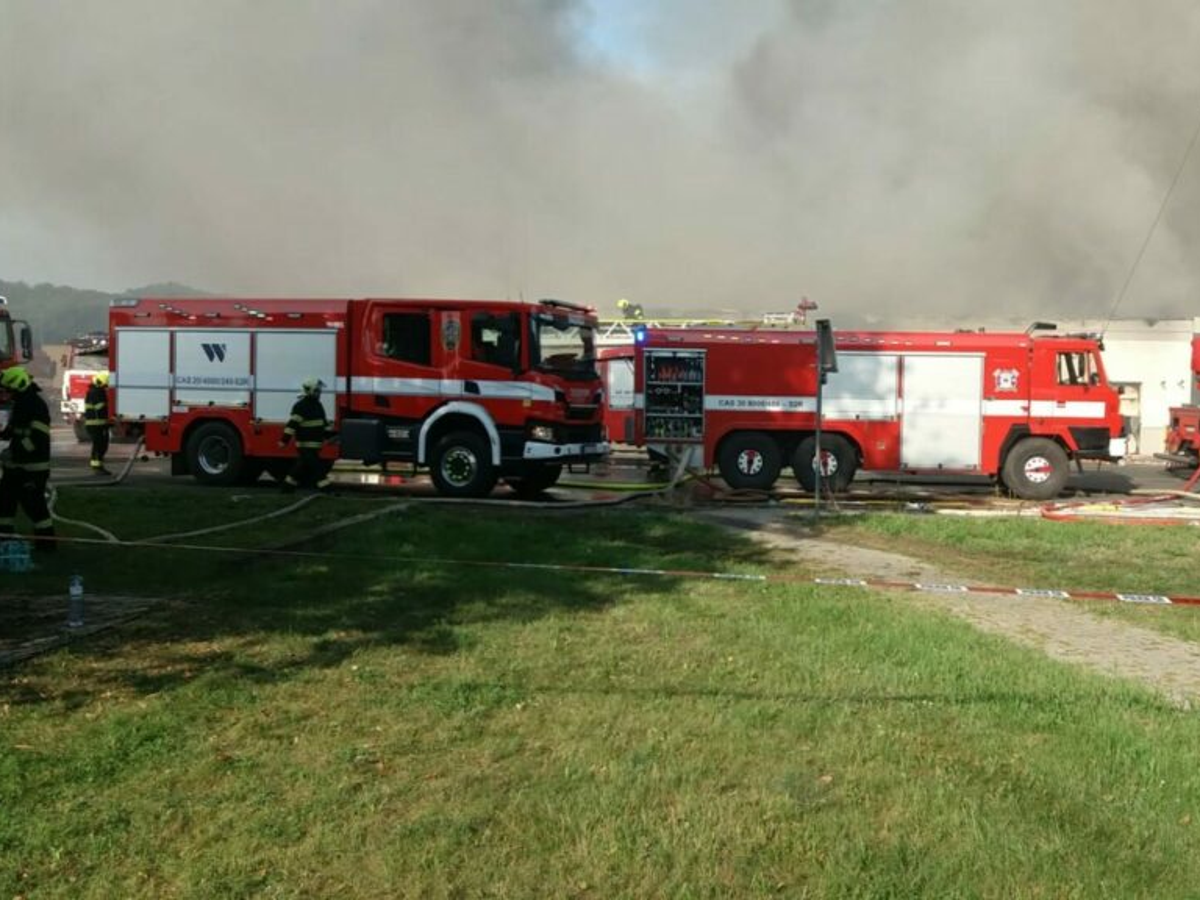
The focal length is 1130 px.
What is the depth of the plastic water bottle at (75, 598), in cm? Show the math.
Edge pixels: (77, 574), (74, 629)
Physical size ≈ 32.8 cm
Apparent size = √((77 − 74)² + (629 − 574)²) = 55 px
Depth = focal length × physical size ÷ apparent size = 1130 × 32.8 ÷ 55 = 673.9 cm
